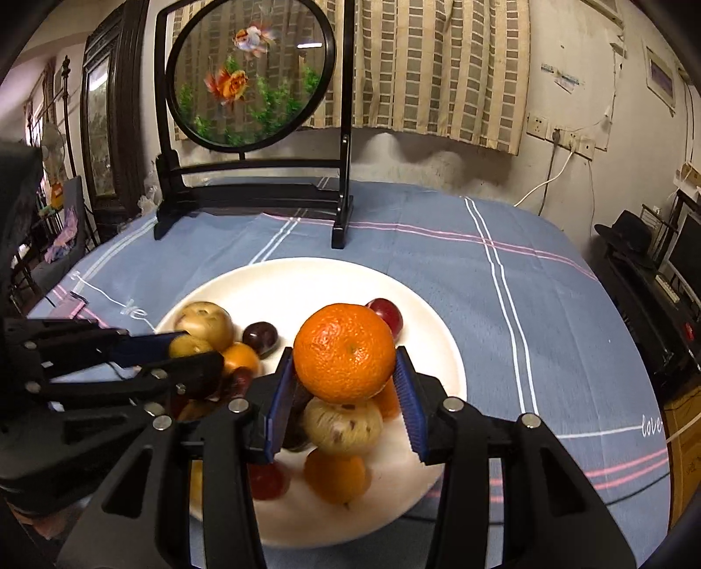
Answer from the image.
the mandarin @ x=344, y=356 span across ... 4.1cm
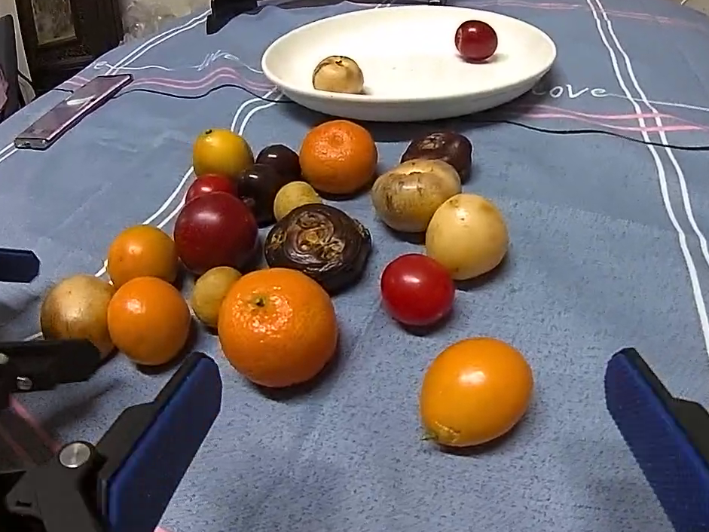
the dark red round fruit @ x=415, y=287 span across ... 2.9cm
